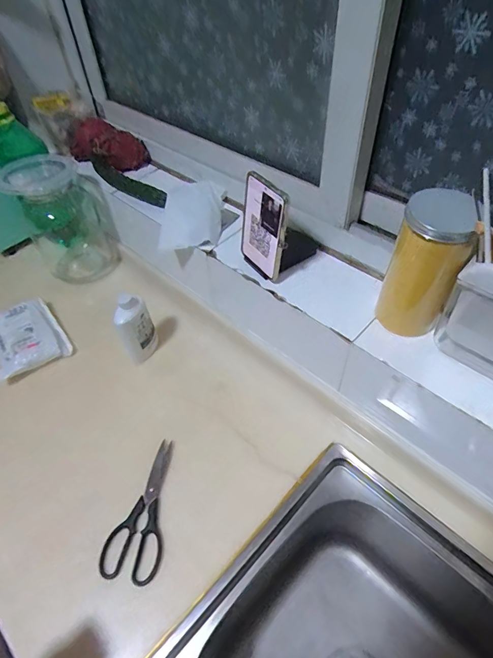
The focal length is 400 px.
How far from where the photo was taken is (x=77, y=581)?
53.4cm

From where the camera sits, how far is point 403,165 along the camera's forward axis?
56.4cm

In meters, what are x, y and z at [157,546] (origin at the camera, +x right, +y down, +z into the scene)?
(-0.125, 0.307, 0.561)

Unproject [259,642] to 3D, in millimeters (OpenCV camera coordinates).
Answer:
(21, 496, 627)

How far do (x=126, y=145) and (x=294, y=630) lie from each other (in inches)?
37.70

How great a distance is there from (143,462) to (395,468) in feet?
1.306

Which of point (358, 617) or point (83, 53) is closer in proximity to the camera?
point (358, 617)

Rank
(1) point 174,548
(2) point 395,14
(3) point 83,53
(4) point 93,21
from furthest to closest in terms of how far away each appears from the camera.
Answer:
(3) point 83,53 → (4) point 93,21 → (1) point 174,548 → (2) point 395,14

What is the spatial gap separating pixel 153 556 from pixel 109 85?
0.890 meters

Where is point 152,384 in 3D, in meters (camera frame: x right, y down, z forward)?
(-0.170, 0.100, 0.717)

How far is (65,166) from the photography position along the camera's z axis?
757 mm

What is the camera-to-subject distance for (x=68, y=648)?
492mm

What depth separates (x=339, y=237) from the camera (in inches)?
25.88

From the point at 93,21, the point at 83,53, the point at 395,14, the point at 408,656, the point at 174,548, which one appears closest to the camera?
the point at 395,14

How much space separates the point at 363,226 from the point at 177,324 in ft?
1.299

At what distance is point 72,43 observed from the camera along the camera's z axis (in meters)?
0.847

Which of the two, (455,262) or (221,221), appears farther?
(221,221)

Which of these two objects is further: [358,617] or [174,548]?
[358,617]

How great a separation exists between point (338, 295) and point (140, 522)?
464mm

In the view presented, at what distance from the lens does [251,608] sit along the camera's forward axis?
0.639m

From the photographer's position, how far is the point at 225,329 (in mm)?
754

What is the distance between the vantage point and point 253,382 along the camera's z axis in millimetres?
723

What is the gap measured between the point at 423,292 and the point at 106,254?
72.5 cm
